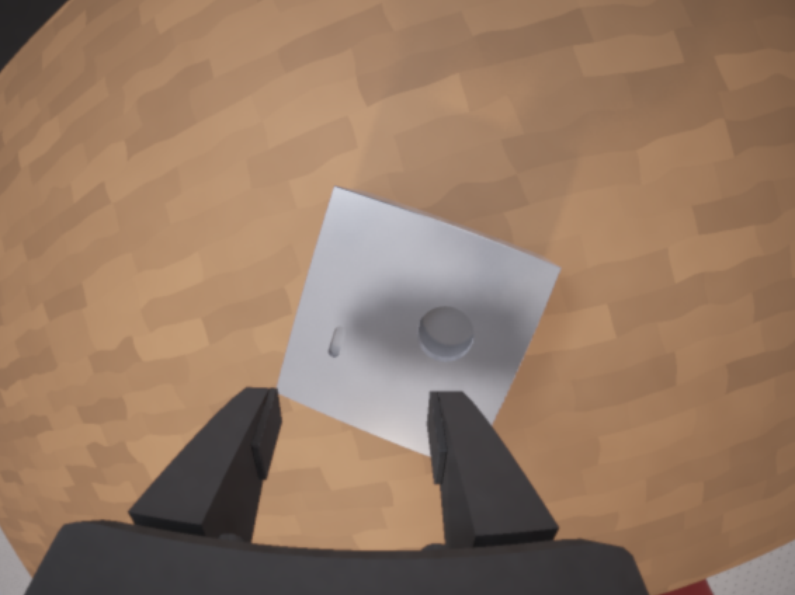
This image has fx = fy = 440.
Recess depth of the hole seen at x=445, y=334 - 0.5 centimeters
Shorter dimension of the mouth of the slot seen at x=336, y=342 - 0.5 centimeters
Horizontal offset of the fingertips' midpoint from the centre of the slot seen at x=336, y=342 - 2.0 centimeters
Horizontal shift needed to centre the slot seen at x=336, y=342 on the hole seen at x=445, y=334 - 4.4 centimeters
